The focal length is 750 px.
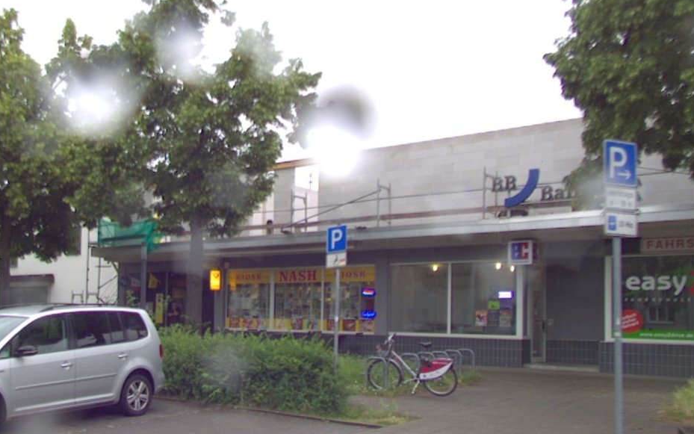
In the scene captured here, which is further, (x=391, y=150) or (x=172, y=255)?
(x=172, y=255)

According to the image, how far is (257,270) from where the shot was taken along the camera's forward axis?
25.6 meters

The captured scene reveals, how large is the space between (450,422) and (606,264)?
417 inches

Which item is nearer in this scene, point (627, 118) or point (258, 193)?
point (627, 118)

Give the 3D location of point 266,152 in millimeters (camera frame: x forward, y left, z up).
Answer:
(17029, 1845, 1422)

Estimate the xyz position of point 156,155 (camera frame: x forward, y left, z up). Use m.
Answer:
(20.27, 5.24, 1.69)

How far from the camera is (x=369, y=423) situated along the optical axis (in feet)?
34.8

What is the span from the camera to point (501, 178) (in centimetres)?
1986

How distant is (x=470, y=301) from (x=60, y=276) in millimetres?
23232

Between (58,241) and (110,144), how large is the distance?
9.83 m

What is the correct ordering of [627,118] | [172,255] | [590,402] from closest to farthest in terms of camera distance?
[627,118]
[590,402]
[172,255]

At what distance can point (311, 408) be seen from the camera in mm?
11125

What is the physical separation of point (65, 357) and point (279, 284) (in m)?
15.6

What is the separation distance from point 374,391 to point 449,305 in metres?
8.29

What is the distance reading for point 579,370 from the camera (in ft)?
65.0

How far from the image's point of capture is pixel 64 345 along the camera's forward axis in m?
10.0

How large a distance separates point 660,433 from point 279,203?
16343 mm

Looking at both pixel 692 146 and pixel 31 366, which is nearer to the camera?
pixel 31 366

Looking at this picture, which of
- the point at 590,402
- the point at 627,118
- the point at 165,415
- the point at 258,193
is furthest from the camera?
the point at 258,193

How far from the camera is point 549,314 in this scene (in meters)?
21.9

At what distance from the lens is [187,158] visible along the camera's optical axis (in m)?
17.8

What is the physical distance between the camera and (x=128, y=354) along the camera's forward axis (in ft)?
34.3

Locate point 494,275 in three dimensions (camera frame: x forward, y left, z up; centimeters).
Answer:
(2496, -466, -187)
